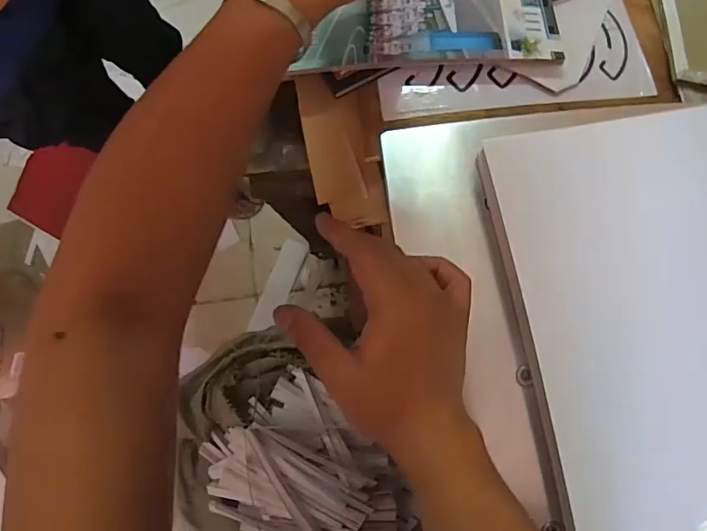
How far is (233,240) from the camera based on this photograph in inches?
45.83

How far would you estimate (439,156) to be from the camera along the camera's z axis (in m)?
0.385

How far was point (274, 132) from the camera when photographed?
509 millimetres

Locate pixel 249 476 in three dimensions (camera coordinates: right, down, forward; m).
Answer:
(-0.163, 0.313, 0.717)

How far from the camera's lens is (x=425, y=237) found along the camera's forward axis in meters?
0.383

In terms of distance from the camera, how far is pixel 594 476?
295mm

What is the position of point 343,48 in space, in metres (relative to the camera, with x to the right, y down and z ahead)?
(-0.013, -0.194, 0.438)

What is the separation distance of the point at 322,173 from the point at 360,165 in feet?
0.119

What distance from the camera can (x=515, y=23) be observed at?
0.427 metres

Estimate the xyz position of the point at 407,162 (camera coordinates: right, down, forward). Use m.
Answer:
(0.040, -0.077, 0.385)

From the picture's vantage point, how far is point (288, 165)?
512 millimetres

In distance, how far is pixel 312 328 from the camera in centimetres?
32.1

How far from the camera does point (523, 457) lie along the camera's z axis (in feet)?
1.244
